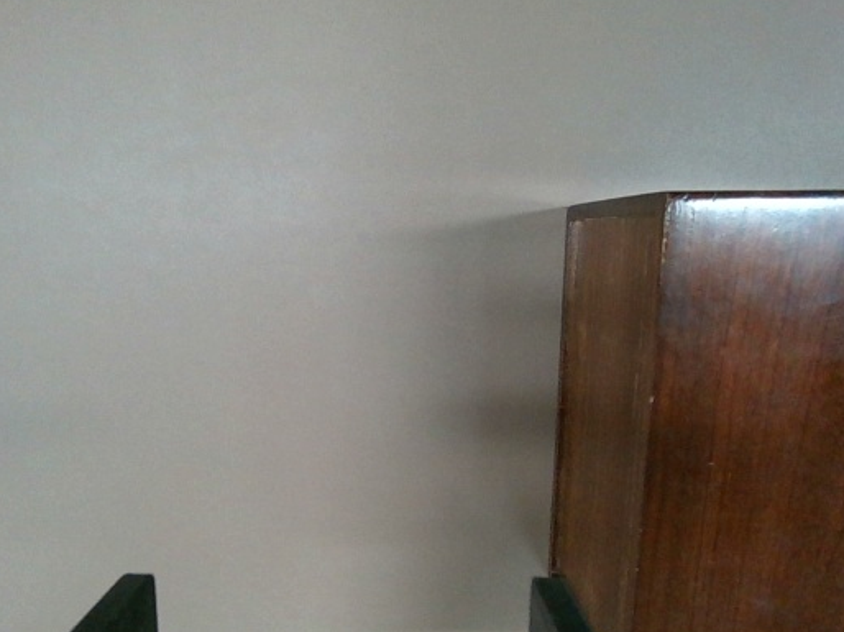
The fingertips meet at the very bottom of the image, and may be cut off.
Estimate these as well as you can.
Q: left or right for the wooden box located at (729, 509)
A: right
